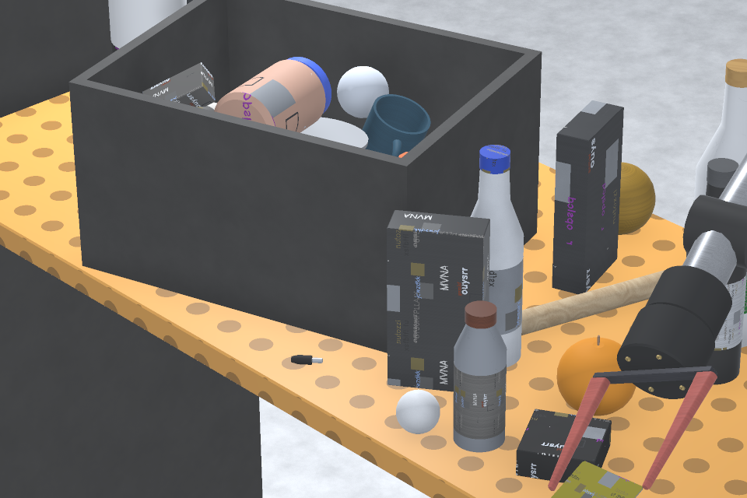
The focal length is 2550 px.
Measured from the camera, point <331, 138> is 8.9 ft away.
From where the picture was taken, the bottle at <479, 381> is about 7.9 ft away.
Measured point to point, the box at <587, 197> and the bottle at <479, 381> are 1.1 ft apart.
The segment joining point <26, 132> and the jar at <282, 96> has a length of 1.7 ft.
